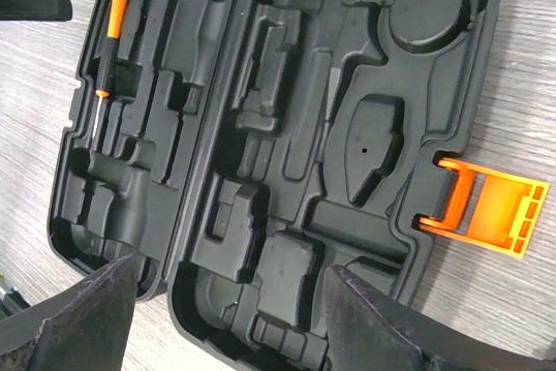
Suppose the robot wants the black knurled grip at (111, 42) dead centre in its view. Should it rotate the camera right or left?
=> left
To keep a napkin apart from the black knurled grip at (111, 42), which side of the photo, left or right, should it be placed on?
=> right
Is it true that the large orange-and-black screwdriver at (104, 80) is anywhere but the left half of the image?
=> no
